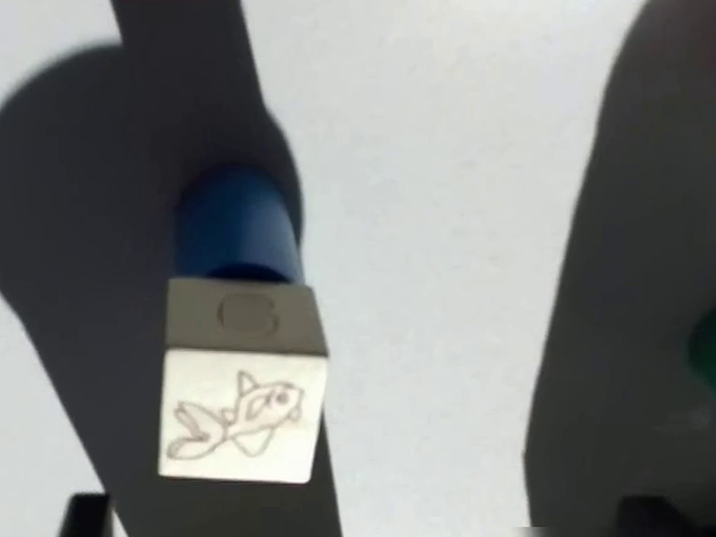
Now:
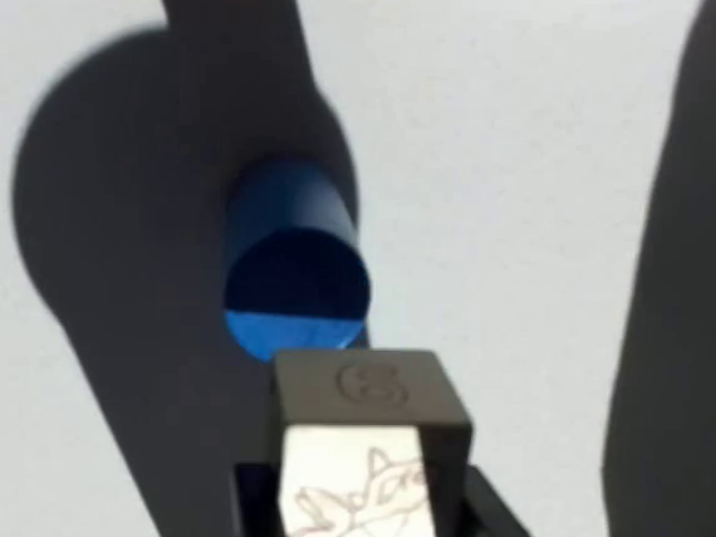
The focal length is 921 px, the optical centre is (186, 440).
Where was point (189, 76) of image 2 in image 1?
[141, 90]
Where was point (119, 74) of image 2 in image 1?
[75, 87]
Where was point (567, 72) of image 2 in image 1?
[500, 96]
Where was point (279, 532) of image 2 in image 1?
moved
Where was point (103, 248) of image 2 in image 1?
[59, 249]
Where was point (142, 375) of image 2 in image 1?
[97, 366]
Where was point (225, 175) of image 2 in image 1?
[176, 184]
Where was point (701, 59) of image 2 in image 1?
[625, 88]
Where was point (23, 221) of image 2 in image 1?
out of view
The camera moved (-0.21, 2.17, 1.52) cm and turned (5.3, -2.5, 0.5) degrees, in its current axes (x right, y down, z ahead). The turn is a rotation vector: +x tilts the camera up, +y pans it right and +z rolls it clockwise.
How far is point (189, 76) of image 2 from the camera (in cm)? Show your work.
Match in image 1: (141, 90)
Lens distortion: small
Corrected for the turn = (141, 90) rotated by (-5.3, 2.5, -0.5) degrees = (179, 185)
Shift in y = 185 − 76 = 109 px
Pixels from centre = 185 − 440 = -255 px
Depth = (focal length × move down − pixels from centre × move ahead) / shift = (921 × 2.17 − (-255) × 1.52) / 109 = (1998.57 − (-387.6)) / 109 = 2386.17 / 109 = 21.9 cm
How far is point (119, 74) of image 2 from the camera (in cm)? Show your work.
Match in image 1: (75, 87)
Lens distortion: small
Corrected for the turn = (75, 87) rotated by (-5.3, 2.5, -0.5) degrees = (116, 184)
Shift in y = 184 − 74 = 110 px
Pixels from centre = 184 − 440 = -256 px
Depth = (focal length × move down − pixels from centre × move ahead) / shift = (921 × 2.17 − (-256) × 1.52) / 110 = (1998.57 − (-389.12)) / 110 = 2387.69 / 110 = 21.7 cm
